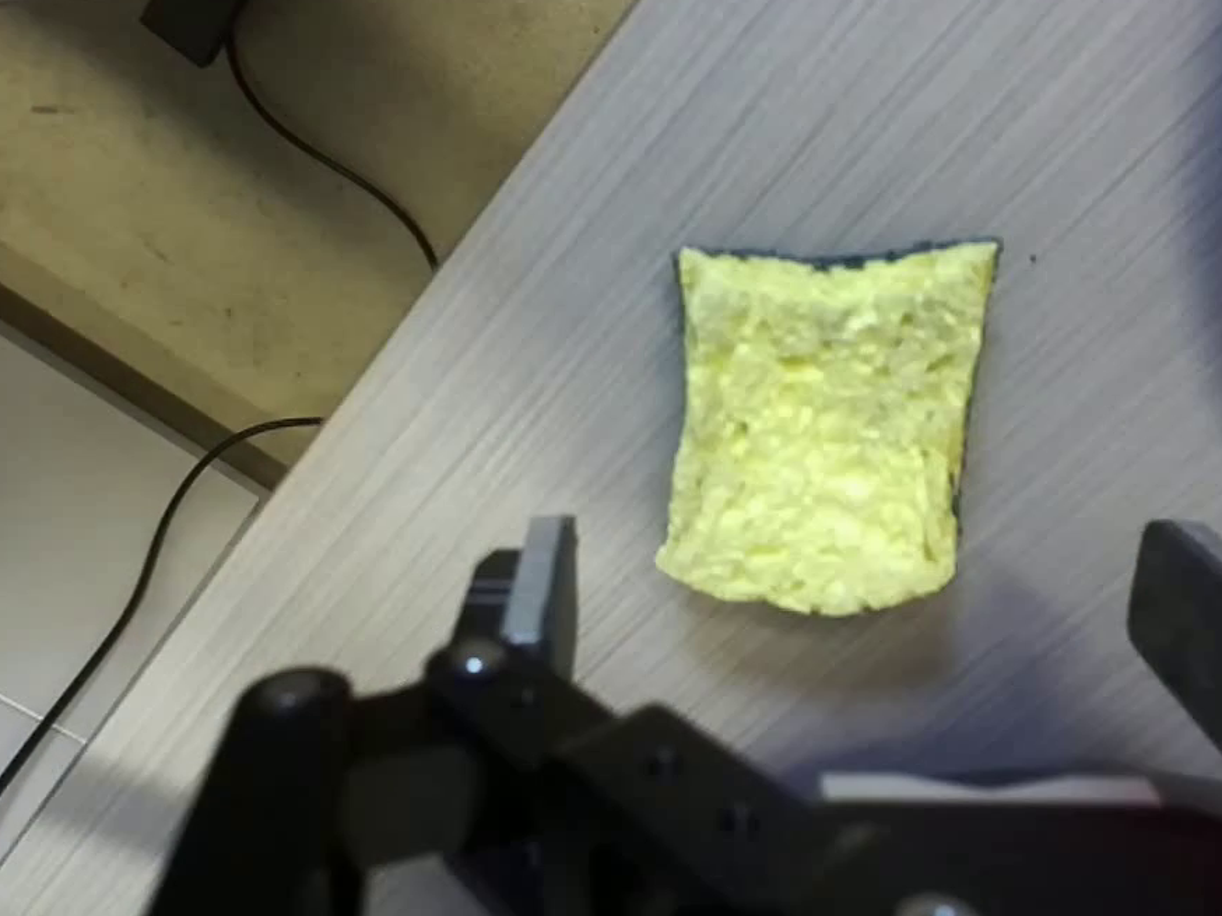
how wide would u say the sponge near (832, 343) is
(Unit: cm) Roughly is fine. Approx. 5 centimeters.
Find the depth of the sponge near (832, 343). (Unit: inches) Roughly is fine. Approx. 7 inches.
